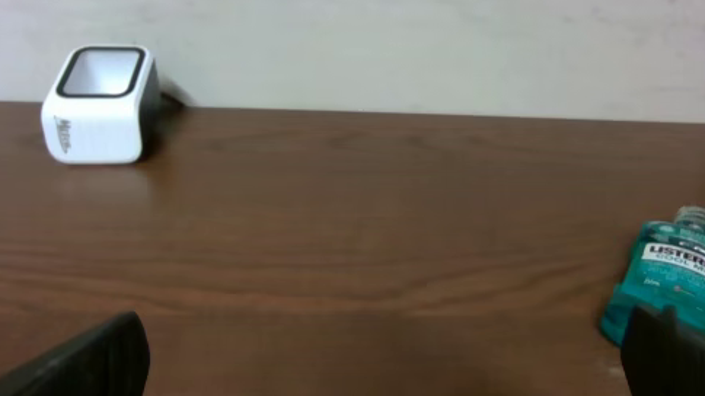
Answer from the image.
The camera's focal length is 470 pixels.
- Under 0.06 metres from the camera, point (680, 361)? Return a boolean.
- false
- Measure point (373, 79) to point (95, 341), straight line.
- I'd say 0.539 metres.
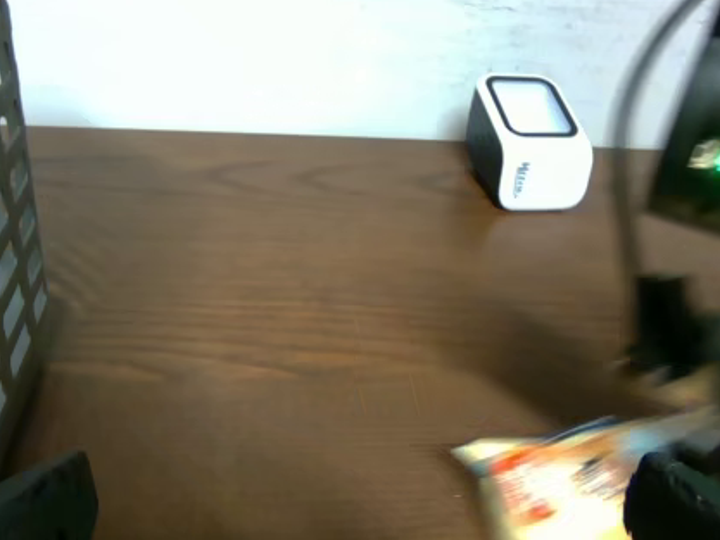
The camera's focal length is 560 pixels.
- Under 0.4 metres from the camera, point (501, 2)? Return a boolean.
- false
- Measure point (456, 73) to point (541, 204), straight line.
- I'd say 0.176 metres.
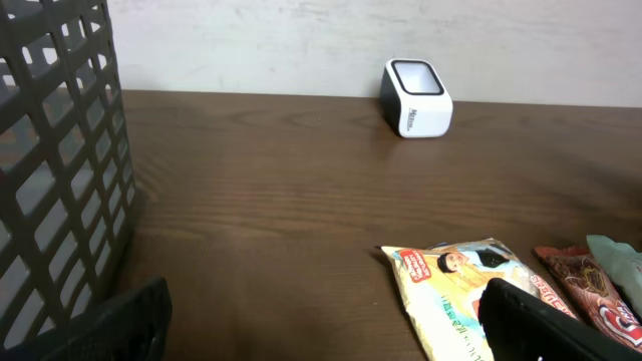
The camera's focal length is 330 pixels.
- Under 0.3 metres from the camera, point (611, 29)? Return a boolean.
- false
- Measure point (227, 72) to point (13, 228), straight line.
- I'd say 0.470 metres.
